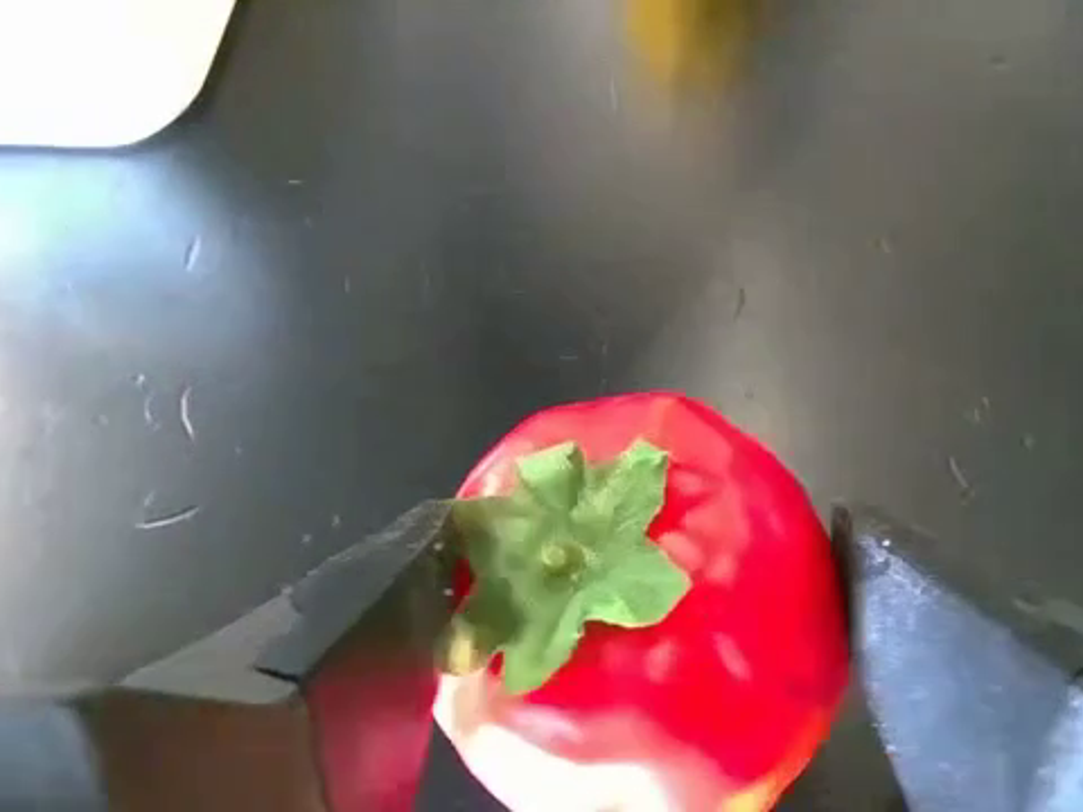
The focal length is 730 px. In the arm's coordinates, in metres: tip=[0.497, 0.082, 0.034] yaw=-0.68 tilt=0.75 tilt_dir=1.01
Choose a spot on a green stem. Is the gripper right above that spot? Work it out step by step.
Green stem: pixel (560, 560)
Where the gripper would land: (649, 539)
Error right in the picture ≈ -0.010 m
Error up in the picture ≈ -0.008 m
Picture right, in the arm's axes = (cos(yaw), sin(yaw)) = (cos(-0.68), sin(-0.68)) = (0.778, -0.629)
Picture up, in the arm's axes = (-sin(yaw), cos(yaw)) = (0.629, 0.778)
Move = error right × picture right + error up × picture up = -0.010 × (0.778, -0.629) + (-0.008) × (0.629, 0.778) = (-0.013, 0.000) m
Target = tip + move = (0.497, 0.082) + (-0.013, 0.000) = (0.484, 0.082) m
Length of the move = √((-0.013)² + 0.000²) = 0.013 m
Lined up (within 0.02 m)? 0.013 < 0.02, so yes
